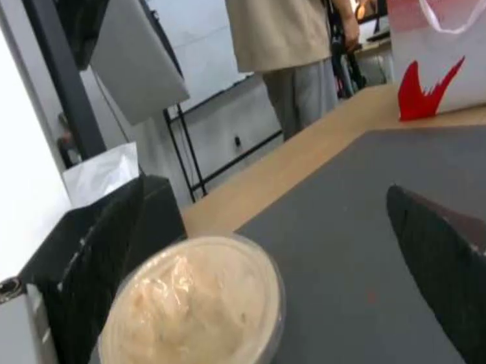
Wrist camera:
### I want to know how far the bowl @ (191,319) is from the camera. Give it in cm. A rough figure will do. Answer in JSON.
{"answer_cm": 33}

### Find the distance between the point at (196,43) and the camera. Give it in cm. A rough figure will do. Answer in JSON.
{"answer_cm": 279}

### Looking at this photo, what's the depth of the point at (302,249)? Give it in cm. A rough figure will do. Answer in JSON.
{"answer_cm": 41}

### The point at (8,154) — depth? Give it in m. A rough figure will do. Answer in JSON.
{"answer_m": 0.58}

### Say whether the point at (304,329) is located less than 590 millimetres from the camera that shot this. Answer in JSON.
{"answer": true}

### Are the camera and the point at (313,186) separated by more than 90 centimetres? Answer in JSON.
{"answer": false}

